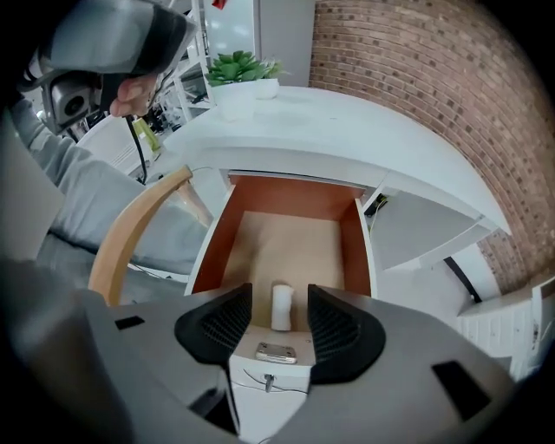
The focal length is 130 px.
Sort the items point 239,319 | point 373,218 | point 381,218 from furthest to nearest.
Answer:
1. point 373,218
2. point 381,218
3. point 239,319

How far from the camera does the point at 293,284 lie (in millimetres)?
264

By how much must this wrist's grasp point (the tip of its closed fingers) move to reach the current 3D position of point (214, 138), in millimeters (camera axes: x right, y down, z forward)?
(-63, -142, 14)

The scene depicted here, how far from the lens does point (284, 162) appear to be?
19.6 cm

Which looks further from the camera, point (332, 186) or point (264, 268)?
point (264, 268)

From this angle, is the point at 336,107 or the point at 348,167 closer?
the point at 348,167

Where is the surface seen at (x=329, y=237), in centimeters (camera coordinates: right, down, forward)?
(12.8, 4.4, 32.0)

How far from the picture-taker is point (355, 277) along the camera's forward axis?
0.224 meters

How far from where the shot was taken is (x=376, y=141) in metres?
0.133

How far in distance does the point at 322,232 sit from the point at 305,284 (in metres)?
0.135

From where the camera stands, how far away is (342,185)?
243 mm

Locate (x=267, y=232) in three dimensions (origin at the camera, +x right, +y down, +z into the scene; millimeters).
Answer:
(-29, 33, 332)

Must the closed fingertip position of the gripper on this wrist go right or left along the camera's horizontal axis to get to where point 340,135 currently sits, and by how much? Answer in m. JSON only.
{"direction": "right", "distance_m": 0.079}

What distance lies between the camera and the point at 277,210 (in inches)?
13.64

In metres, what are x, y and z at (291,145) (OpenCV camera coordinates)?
(0.013, -0.076, 0.122)

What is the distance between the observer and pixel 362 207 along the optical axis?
259 millimetres

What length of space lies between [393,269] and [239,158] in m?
1.127

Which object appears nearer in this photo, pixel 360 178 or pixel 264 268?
pixel 360 178

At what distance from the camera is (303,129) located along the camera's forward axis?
0.131 meters

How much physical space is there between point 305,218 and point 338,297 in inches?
11.49

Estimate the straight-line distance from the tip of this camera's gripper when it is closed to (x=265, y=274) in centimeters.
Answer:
18.4

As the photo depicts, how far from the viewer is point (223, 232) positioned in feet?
0.857

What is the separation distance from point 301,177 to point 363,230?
16.0 cm

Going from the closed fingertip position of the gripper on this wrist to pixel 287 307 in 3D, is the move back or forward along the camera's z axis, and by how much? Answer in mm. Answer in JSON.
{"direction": "forward", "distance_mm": 116}

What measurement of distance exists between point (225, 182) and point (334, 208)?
0.855ft

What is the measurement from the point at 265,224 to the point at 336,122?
0.271m

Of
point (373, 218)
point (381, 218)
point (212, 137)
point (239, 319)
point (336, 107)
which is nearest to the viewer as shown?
point (239, 319)
